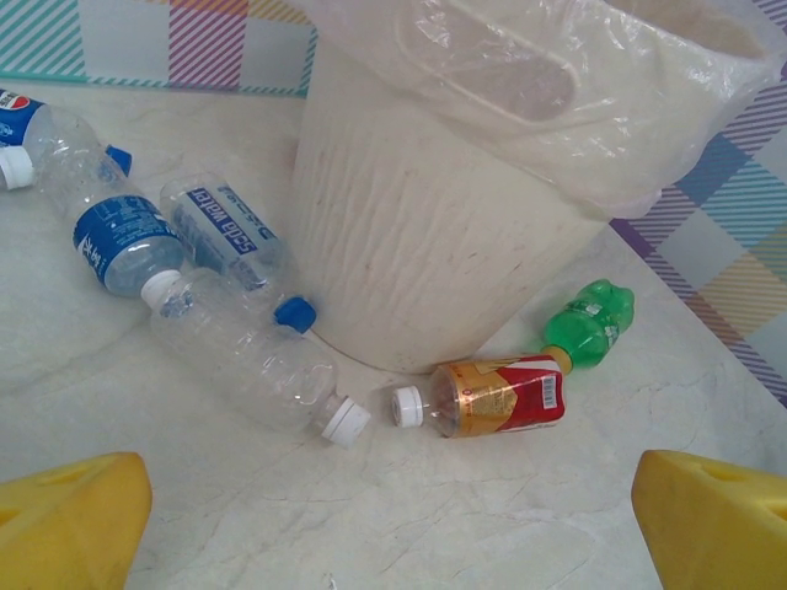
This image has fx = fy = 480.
If you tore the picture into two strips with a vertical tear separating the blue cap at (296, 314) from the red-and-gold labelled bottle at (471, 398), which strip would the blue cap at (296, 314) be on, the left or right strip?
left
If this photo were mirrored horizontally, which would appear on the right, the red-and-gold labelled bottle at (471, 398) or the blue cap at (296, 314)?
the blue cap
For a grab at the centre of this view, which way would the grab be too far relative to the green bottle at (581, 334), right or left?
left
